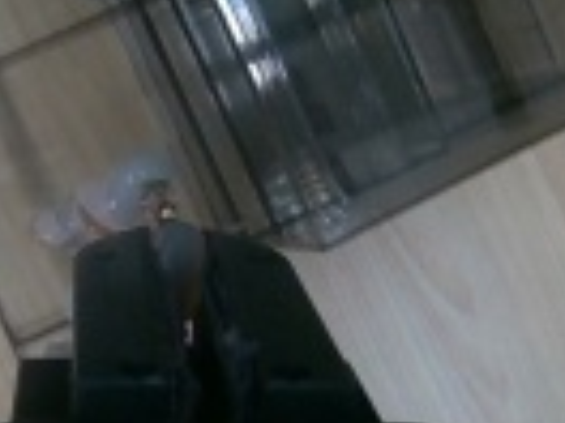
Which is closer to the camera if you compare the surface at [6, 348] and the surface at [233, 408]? the surface at [233, 408]
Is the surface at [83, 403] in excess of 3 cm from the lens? yes
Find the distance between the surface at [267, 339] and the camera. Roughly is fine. 9 cm
